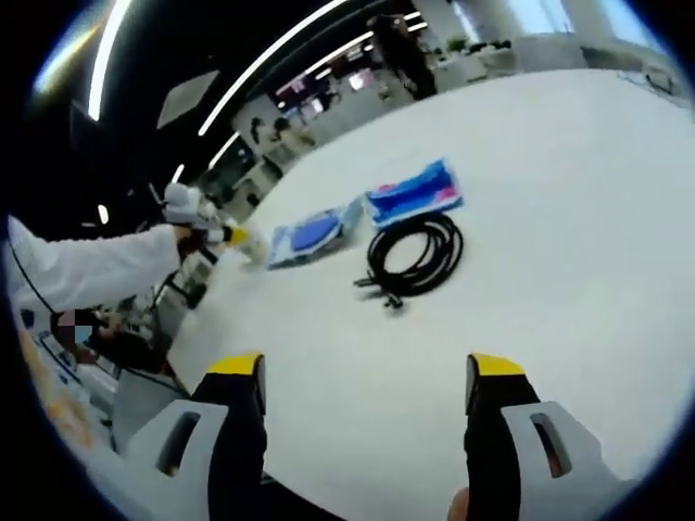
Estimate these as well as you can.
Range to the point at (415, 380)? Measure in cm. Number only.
16.0
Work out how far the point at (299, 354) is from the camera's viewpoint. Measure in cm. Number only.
24.3
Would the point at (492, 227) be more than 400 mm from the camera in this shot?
no
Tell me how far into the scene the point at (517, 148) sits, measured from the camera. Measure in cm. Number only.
27.8
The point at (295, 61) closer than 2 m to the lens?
no
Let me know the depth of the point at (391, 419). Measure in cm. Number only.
14.4
